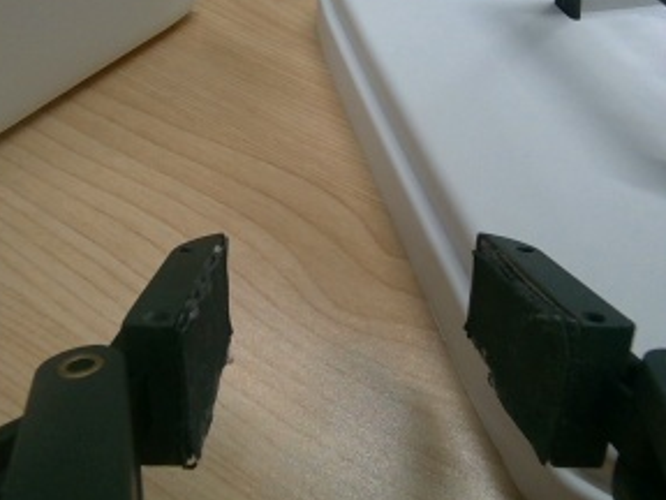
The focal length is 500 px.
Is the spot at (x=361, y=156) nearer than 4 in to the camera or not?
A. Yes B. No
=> B
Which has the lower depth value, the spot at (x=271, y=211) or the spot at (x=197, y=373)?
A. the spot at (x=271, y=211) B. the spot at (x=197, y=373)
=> B
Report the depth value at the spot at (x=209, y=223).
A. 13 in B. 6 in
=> B
